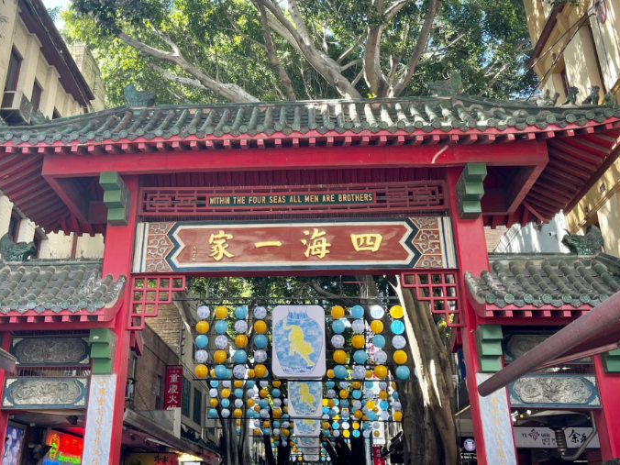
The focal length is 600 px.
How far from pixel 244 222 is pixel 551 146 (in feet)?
14.3

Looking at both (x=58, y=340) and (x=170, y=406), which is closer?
(x=58, y=340)

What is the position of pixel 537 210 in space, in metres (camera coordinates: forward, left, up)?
(9.60, -3.64, 0.35)

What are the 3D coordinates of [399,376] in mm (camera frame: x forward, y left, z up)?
(12515, -1870, -3014)

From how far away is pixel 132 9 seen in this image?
12.5 metres

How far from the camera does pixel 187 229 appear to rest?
842cm

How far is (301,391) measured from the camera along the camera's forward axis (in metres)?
12.8

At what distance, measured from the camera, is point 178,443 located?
16.7 meters

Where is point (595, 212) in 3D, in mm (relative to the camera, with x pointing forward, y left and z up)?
(14428, -6857, 484)

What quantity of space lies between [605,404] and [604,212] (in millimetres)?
7911

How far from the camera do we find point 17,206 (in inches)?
357

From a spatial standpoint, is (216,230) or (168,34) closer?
(216,230)

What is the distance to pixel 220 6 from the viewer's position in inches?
671

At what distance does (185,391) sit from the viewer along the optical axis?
1001 inches

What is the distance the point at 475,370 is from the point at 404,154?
2.95 metres

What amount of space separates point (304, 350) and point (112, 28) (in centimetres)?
815

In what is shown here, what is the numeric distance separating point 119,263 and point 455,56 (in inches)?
496

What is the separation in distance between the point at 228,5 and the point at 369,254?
1230 centimetres

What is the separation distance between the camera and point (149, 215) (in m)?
8.57

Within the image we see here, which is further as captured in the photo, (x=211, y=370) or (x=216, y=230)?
(x=211, y=370)

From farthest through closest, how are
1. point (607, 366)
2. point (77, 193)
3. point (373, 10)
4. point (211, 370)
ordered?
1. point (211, 370)
2. point (373, 10)
3. point (77, 193)
4. point (607, 366)

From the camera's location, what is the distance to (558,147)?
816 centimetres

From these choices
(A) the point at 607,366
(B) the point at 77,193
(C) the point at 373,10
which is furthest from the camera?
(C) the point at 373,10
